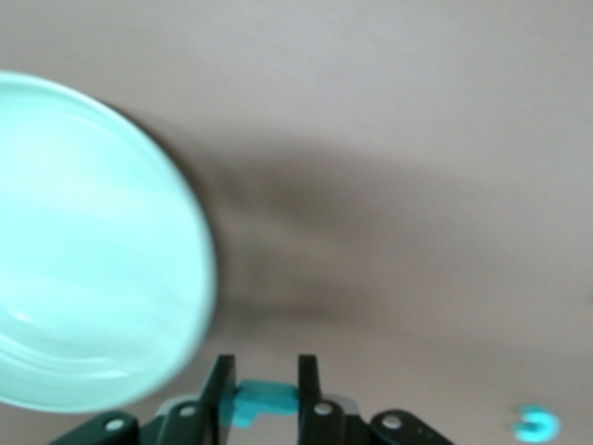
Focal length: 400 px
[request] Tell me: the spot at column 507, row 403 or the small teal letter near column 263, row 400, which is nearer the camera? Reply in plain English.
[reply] Looks like the small teal letter near column 263, row 400.
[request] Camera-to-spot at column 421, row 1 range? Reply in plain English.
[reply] Maybe 20.0 cm.
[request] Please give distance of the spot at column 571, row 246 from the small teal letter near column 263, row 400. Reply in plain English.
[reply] That's roughly 20.0 cm.
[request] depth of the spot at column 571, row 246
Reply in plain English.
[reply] Roughly 23.4 cm from the viewpoint.
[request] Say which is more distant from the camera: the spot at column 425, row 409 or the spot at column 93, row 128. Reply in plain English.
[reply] The farther one is the spot at column 425, row 409.
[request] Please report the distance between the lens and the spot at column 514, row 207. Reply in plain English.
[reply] 22.9 cm from the camera.
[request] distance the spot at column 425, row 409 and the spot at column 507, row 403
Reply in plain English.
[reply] About 5.4 cm apart.
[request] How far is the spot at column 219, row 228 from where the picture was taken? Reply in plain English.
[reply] Somewhere near 23.6 cm.
